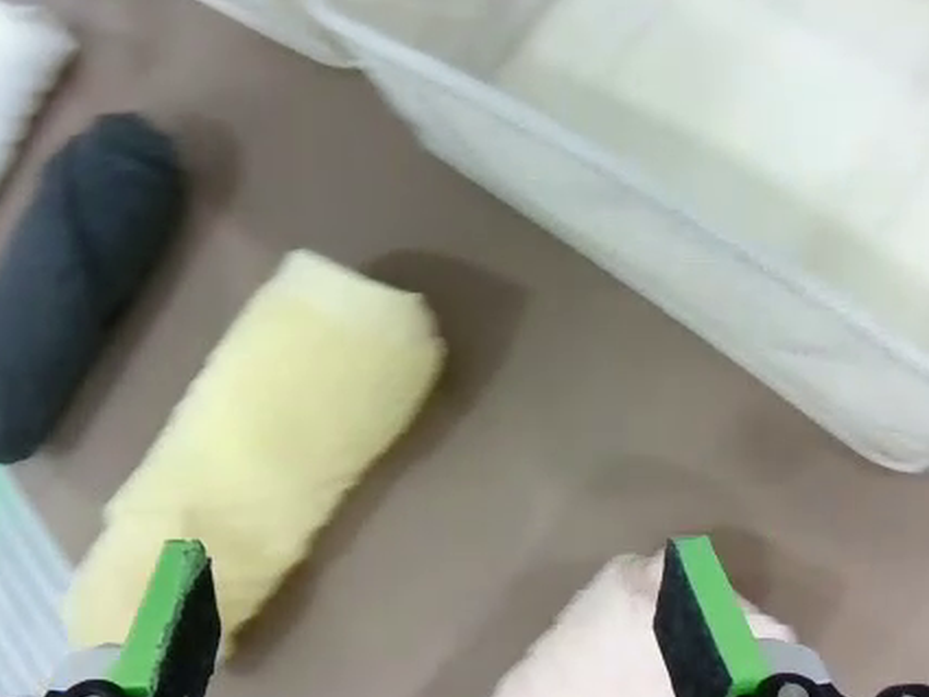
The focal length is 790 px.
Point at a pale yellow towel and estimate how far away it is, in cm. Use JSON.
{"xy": [324, 368], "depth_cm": 30.1}
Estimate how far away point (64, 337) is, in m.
0.38
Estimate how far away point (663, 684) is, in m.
0.24
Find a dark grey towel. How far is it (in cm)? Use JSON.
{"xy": [90, 237], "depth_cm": 36.8}
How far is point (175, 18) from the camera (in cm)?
45.6
